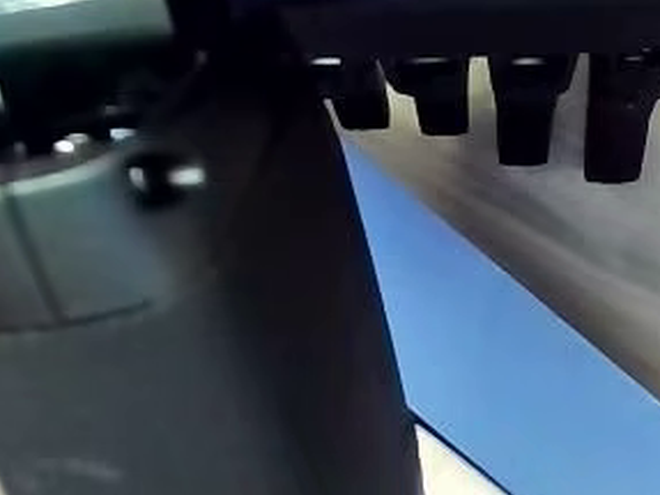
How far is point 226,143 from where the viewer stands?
5.3 centimetres

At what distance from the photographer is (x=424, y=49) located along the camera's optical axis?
0.213ft

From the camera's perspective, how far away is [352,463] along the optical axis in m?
0.064

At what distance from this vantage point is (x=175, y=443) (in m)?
0.055

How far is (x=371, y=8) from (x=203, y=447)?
37 millimetres

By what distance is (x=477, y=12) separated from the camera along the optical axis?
0.188ft

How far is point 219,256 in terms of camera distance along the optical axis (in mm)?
52

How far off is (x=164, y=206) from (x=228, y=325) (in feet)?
0.033

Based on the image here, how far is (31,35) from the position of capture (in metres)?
0.053

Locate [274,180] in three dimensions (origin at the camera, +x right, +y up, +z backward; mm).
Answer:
(-4, 5, -56)

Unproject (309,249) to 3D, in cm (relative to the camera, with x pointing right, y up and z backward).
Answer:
(-0.2, 0.0, -5.9)

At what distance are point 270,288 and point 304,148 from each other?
0.012m

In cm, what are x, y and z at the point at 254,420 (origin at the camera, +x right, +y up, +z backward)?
(-0.6, -1.4, -5.6)

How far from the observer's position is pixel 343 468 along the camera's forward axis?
63 mm

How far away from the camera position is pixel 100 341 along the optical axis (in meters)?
0.052

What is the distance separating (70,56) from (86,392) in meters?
0.024
